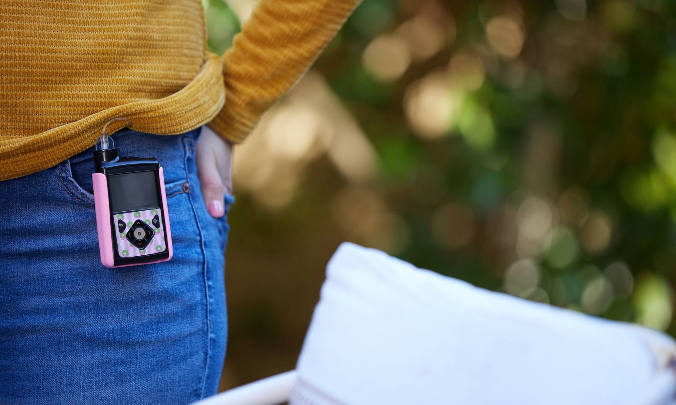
How long do you think the insulin pump at column 130, row 207 is, in millimetres?
Answer:
109
Looking at this photo, what's the depth of the insulin pump at column 130, row 207, in millimetres?
Answer:
681
Can you estimate how wide the insulin pump at column 130, row 207 actually is, in millimetres?
Answer:
53
Would you mind estimating how wide the floral sticker decal at column 147, row 220 is, in millimetres?
Answer:
39
How much is the width of the pump display screen at column 133, row 191, in millimetres?
Answer:
36
How far are the floral sticker decal at column 147, row 220 and the insulin pump at column 130, row 207 from each other, in millimetres?
Answer:
16
